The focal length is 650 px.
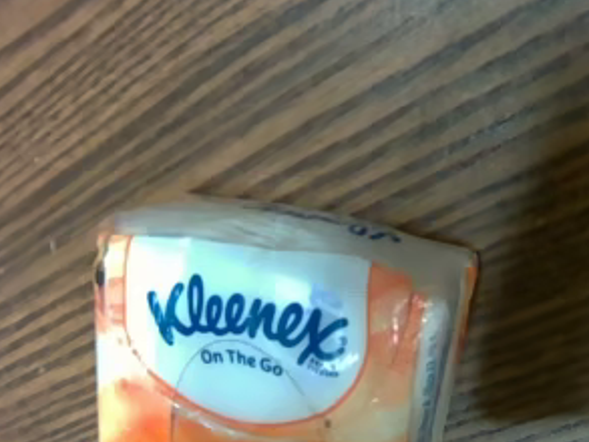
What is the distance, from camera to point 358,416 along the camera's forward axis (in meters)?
0.086

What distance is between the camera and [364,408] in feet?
0.281

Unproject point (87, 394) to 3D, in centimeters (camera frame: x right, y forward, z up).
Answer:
(-4.3, 13.9, -3.7)

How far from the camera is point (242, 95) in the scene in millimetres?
111

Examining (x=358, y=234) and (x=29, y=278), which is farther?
(x=29, y=278)

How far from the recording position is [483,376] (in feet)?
0.344

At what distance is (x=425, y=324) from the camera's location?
0.083m

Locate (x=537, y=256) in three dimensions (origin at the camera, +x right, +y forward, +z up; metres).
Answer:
(0.038, 0.097, -0.005)

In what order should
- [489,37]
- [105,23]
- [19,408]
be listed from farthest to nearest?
[19,408] > [105,23] > [489,37]

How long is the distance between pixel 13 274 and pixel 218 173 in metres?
0.053

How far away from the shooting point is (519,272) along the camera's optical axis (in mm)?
99

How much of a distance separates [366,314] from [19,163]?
8.1 cm

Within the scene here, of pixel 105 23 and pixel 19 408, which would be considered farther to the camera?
pixel 19 408

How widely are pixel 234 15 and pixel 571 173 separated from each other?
5.8cm

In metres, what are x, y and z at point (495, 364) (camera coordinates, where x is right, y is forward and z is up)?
(0.033, 0.104, -0.024)

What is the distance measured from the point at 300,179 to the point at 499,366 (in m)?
0.045

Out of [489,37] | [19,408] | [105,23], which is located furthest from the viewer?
[19,408]

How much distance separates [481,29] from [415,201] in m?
0.027

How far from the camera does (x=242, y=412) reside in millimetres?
92

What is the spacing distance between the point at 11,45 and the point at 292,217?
6.2 centimetres

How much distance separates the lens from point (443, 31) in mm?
96

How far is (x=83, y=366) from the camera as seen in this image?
0.452ft

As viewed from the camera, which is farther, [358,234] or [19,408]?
[19,408]
